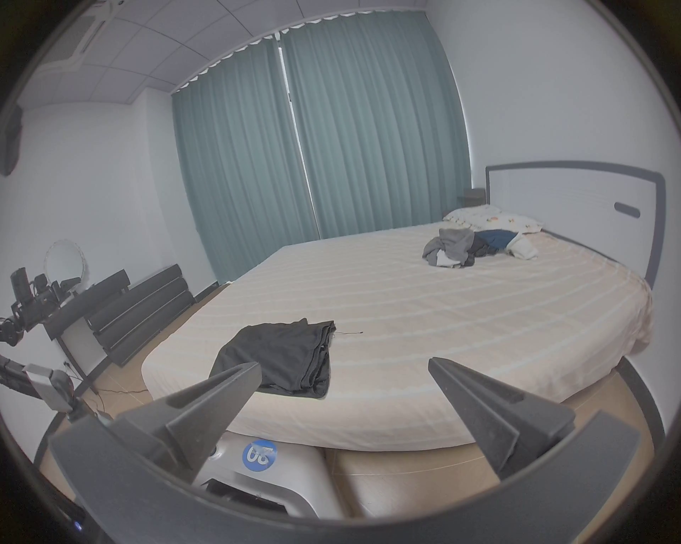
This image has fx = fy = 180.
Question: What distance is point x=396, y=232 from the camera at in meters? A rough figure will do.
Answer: 1.4 metres from the camera.

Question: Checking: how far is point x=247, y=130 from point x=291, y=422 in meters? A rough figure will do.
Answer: About 2.4 metres.

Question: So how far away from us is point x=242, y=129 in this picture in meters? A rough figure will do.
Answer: Close to 1.5 metres.

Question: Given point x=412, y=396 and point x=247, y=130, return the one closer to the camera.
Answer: Point x=412, y=396 is closer.

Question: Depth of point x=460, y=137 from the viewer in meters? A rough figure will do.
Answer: Its depth is about 1.4 metres.

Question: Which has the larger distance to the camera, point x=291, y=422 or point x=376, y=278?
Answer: Point x=376, y=278 is further.

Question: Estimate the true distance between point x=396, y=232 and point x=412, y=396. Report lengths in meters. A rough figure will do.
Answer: 1.3 metres

